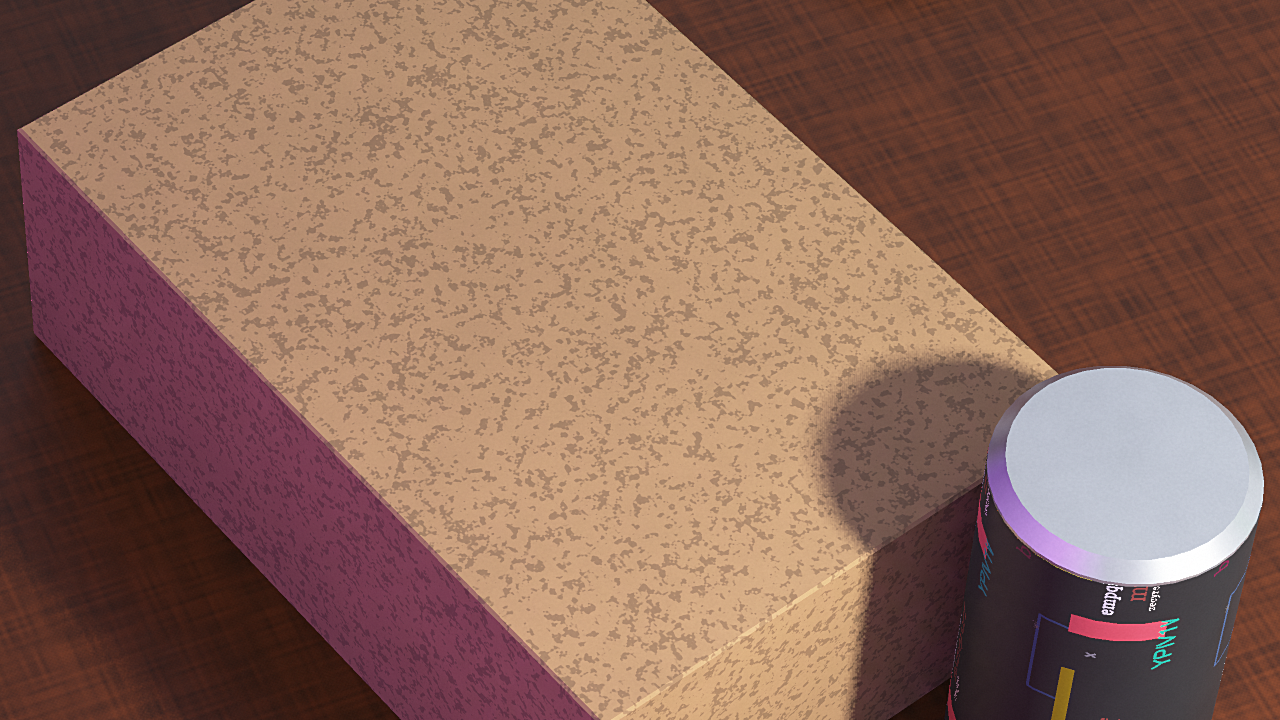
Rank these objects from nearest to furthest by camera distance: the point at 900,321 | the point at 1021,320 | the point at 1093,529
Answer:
the point at 1093,529 → the point at 900,321 → the point at 1021,320

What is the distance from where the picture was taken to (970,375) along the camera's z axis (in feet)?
3.948

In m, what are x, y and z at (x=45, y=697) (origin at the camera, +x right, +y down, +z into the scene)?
(-0.152, 0.086, 1.231)

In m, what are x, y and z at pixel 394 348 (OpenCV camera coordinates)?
(-0.061, -0.003, 1.201)

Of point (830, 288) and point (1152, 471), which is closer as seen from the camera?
point (1152, 471)

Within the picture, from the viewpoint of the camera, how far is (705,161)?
1245 mm

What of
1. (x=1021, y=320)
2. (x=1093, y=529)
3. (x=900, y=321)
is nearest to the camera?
(x=1093, y=529)

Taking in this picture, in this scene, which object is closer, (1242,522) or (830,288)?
(1242,522)

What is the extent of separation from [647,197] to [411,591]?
12.6 centimetres

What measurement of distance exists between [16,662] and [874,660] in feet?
0.726

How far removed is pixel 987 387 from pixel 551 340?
11.0 cm

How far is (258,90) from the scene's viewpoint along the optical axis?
4.114ft

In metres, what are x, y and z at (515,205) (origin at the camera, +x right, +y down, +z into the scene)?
(-0.032, -0.040, 1.233)

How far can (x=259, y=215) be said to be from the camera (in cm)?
122.7

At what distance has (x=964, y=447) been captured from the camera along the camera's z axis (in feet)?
3.900

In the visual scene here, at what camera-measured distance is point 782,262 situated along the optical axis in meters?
1.224

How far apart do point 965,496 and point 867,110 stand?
218 mm

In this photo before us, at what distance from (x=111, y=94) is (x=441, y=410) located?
135 mm

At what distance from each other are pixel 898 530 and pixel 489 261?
5.14 inches

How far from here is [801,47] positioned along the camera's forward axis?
138.7cm

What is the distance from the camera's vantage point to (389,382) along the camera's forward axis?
3.916 ft

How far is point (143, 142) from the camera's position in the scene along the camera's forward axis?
124.1 centimetres

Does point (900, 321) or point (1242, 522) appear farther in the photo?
point (900, 321)
